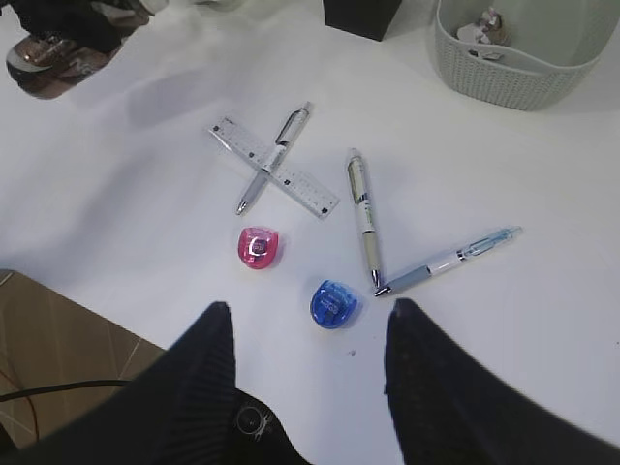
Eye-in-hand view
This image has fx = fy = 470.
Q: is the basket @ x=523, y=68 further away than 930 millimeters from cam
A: nope
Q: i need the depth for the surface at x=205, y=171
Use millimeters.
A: 522 millimeters
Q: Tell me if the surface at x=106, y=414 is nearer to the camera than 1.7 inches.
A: nope
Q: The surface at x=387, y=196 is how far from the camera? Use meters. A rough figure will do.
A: 0.48 meters
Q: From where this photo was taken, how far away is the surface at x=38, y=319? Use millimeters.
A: 1294 millimeters
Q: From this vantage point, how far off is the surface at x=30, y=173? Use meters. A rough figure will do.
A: 0.56 meters
